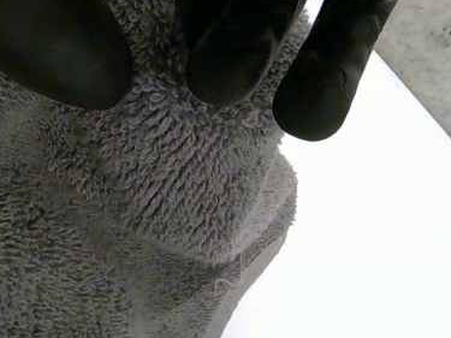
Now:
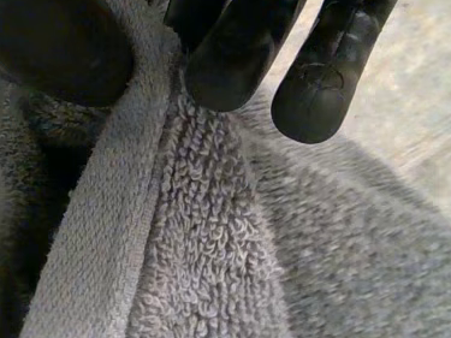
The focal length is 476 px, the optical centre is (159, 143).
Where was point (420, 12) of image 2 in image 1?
out of view
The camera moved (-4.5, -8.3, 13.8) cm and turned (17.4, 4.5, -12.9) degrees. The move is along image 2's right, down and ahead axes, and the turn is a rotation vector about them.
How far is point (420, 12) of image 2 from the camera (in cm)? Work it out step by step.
Match in image 1: out of view, so can't triangulate
Estimated depth ≈ 56.3 cm
